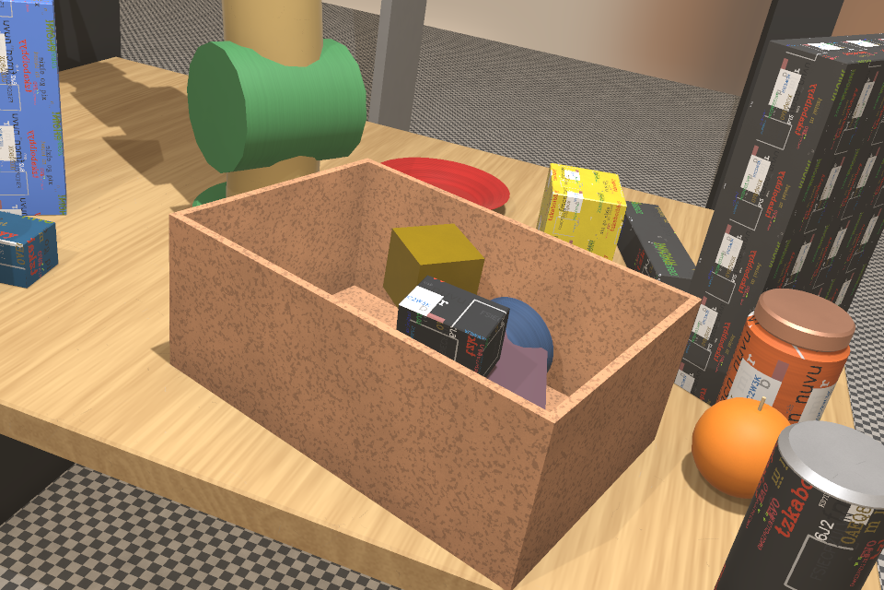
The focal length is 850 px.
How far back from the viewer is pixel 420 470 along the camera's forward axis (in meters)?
0.492

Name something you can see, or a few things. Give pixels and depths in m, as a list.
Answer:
- block [430, 259]: 0.576 m

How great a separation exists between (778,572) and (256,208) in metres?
0.413

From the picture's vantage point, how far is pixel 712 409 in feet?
1.896

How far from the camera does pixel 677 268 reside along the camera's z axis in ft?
2.644

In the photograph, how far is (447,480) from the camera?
1.577 feet

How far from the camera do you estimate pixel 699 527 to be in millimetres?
550

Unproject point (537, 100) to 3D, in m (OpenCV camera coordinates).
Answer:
(0.456, -0.933, 4.062)

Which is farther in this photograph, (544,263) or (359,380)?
(544,263)

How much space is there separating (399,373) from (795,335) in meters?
0.281

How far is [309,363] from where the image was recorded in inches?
20.56

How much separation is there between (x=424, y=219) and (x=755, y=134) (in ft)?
0.844

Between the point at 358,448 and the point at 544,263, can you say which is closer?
the point at 358,448

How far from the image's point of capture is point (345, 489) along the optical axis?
1.746 ft

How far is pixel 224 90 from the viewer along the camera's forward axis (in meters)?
0.702

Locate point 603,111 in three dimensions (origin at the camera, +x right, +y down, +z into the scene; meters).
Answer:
(0.775, -0.881, 4.065)

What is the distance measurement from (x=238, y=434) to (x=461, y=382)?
0.190m

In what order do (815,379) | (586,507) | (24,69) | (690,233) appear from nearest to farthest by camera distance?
(586,507) < (815,379) < (24,69) < (690,233)
